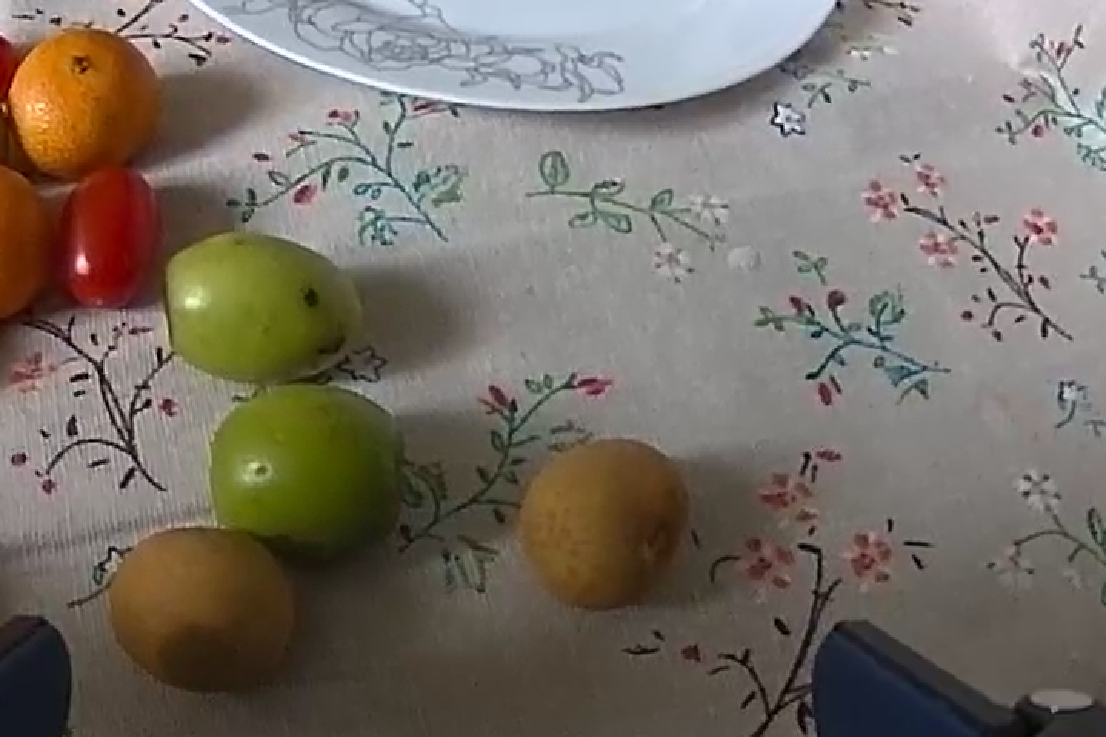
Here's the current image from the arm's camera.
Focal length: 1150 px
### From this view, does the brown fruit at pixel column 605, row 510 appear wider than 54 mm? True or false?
False.

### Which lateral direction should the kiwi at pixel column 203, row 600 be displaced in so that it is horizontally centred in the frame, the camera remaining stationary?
Right.

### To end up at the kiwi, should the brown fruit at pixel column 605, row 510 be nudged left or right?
Left.

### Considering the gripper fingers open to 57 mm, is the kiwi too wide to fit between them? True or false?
False.

